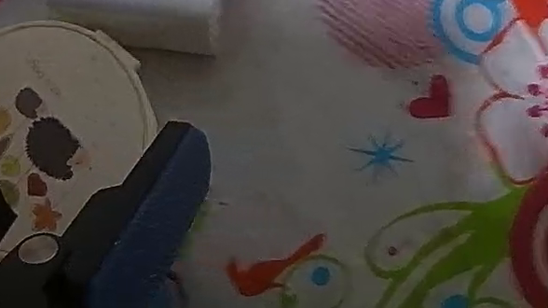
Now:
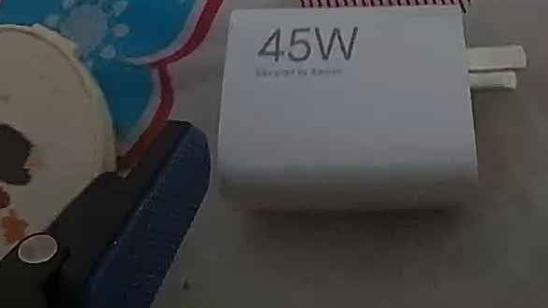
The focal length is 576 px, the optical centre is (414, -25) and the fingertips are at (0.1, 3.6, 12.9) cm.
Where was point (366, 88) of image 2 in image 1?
out of view
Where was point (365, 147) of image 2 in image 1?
out of view
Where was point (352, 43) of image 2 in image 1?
out of view
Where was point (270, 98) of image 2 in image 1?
out of view
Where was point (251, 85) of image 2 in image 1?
out of view
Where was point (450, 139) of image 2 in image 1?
out of view
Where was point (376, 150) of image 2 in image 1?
out of view
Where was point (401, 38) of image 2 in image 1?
out of view
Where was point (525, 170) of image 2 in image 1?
[264, 42]
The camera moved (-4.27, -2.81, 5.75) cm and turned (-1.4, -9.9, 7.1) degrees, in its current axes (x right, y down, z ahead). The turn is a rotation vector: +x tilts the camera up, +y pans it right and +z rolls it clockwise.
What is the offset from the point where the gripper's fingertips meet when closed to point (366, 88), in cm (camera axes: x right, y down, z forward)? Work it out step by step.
Same point in image 1: out of view, so can't triangulate
Depth ~ 12.3 cm
Right of the camera = (x - centre x) * depth / focal length = (366 - 414) * 12.3 / 576 = -1.0 cm
Down from the camera = (y - centre y) * depth / focal length = (88 - (-25)) * 12.3 / 576 = 2.4 cm
From the fingertips = (right, down, depth) - fingertips = (-1.0, 2.4, 12.3) - (0.1, 3.6, 12.9) = (-1.1, -1.2, -0.6) cm
Between the fingers? maybe
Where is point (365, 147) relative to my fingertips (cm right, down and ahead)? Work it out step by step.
Same point in image 1: out of view, so can't triangulate
Depth ~ 11.6 cm
Right of the camera = (x - centre x) * depth / focal length = (365 - 414) * 11.6 / 576 = -1.0 cm
Down from the camera = (y - centre y) * depth / focal length = (147 - (-25)) * 11.6 / 576 = 3.5 cm
From the fingertips = (right, down, depth) - fingertips = (-1.0, 3.5, 11.6) - (0.1, 3.6, 12.9) = (-1.1, -0.1, -1.3) cm
Between the fingers? yes
